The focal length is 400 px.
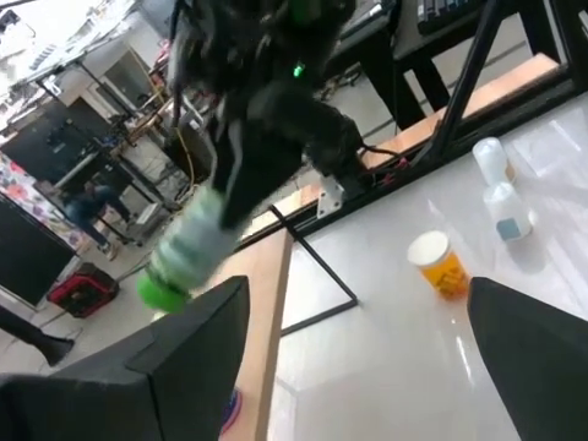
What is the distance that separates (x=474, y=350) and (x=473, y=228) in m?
0.164

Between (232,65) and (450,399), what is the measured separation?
0.333 m

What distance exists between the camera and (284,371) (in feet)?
1.641

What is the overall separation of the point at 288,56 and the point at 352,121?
1.059 ft

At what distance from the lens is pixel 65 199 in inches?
157.98

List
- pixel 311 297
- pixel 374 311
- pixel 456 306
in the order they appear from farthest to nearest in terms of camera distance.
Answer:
1. pixel 311 297
2. pixel 374 311
3. pixel 456 306

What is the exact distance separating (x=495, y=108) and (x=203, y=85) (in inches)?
18.53

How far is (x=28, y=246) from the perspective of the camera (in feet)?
12.800

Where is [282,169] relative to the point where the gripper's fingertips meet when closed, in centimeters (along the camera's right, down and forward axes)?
(-2.7, -5.7, 18.5)

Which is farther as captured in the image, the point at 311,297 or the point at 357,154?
the point at 357,154

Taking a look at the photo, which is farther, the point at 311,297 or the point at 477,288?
the point at 311,297

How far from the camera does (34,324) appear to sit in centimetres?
402.0

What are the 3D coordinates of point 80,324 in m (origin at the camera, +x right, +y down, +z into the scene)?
(-1.973, 0.962, 3.807)

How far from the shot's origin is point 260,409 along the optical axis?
279mm

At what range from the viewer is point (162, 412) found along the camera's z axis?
6.3 cm

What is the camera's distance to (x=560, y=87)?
52.1 centimetres

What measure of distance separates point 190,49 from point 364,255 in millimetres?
371

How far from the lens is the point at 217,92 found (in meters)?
0.298

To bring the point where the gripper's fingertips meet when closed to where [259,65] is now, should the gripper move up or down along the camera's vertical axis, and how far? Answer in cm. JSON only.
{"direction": "up", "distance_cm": 13.3}

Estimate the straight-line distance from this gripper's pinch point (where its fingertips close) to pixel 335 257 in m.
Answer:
0.497

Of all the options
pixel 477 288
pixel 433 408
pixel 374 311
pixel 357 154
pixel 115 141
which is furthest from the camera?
pixel 115 141

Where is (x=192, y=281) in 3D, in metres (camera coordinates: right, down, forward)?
(-0.079, 0.048, 0.321)

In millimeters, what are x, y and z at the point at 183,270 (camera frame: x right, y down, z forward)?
(-85, 39, 314)

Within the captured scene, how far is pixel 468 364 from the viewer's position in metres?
0.355

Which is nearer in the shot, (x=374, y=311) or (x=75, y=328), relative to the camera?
(x=374, y=311)

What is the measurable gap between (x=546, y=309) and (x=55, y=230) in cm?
459.9

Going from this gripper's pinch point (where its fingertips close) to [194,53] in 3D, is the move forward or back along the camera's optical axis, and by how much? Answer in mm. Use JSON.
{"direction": "forward", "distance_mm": 173}
